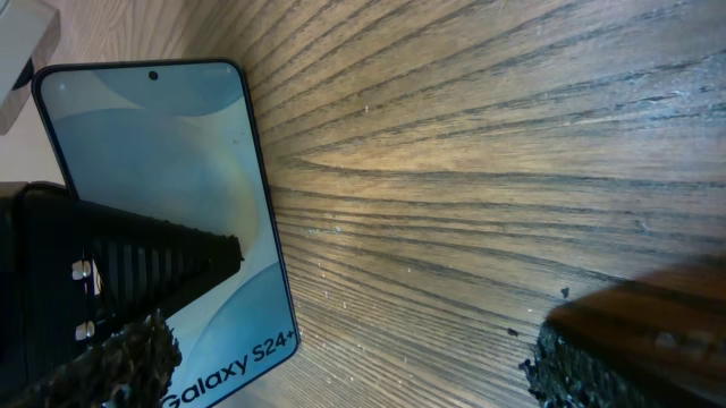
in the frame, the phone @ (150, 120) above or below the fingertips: Above.
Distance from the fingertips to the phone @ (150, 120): 11.7cm.
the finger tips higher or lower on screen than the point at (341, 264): Lower.
